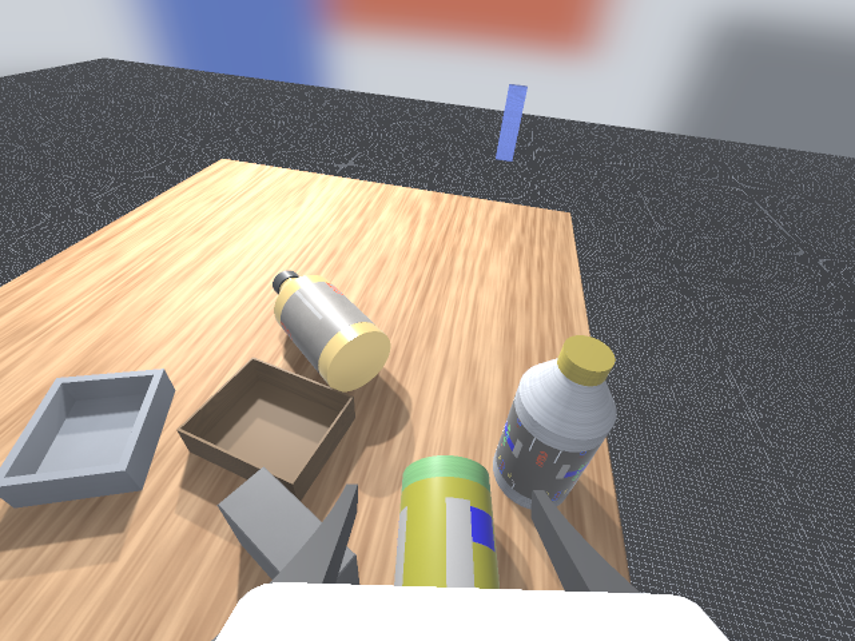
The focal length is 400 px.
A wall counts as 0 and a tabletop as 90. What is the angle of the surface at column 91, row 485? approx. 0°
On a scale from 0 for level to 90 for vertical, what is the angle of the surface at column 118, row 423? approx. 0°
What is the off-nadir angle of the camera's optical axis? approx. 49°
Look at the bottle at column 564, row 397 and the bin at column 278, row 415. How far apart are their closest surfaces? approx. 4.9 inches
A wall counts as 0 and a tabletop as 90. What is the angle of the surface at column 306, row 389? approx. 0°
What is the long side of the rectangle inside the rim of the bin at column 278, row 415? approx. 3.9 inches
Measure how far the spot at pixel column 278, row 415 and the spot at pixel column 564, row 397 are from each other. approx. 9.5 inches
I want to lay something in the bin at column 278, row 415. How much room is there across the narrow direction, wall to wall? approx. 3.1 inches
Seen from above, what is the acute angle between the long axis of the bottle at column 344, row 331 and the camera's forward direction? approx. 44°
